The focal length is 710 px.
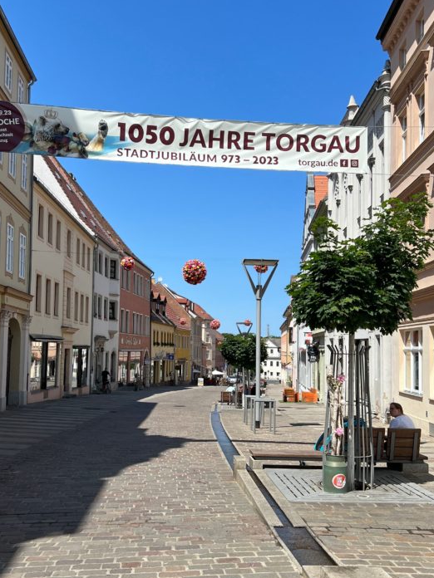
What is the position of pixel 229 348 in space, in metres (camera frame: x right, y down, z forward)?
(0.75, 3.52, 42.25)

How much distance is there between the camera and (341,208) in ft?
116

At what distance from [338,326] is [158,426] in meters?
11.5

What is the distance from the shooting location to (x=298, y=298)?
415 inches

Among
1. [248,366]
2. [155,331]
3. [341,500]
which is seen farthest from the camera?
[155,331]

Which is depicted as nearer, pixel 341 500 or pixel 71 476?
pixel 341 500

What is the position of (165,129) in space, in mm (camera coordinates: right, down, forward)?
(-757, -2311, 10380)

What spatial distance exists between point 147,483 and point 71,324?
93.9 ft

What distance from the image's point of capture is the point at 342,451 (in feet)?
33.0

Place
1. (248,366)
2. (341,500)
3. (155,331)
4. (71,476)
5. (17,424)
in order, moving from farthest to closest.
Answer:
(155,331) > (248,366) > (17,424) > (71,476) > (341,500)

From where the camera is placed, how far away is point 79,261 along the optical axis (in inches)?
1603

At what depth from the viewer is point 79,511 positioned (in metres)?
8.53

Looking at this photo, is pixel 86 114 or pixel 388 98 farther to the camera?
pixel 388 98

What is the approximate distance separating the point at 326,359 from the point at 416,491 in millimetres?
29888

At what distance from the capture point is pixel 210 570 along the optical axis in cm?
607

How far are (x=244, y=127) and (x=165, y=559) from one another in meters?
6.42

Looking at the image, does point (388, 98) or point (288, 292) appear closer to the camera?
point (288, 292)

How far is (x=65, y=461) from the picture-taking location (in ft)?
42.3

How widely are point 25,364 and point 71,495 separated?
20.4 m

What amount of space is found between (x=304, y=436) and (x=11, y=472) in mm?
9043

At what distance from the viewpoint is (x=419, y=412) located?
66.7 ft

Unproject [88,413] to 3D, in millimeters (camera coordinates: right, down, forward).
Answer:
(-4585, 4466, 25275)

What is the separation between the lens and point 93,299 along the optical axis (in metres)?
45.0
